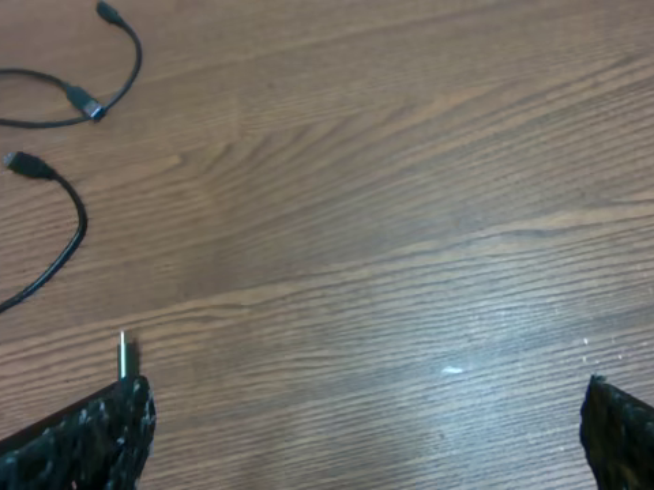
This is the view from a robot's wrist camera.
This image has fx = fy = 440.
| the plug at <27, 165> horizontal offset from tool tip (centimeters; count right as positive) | -26.5 |
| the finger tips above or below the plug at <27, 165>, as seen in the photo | below |
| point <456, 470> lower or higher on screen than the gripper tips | lower |
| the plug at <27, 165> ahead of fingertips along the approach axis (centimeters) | 25.8 |
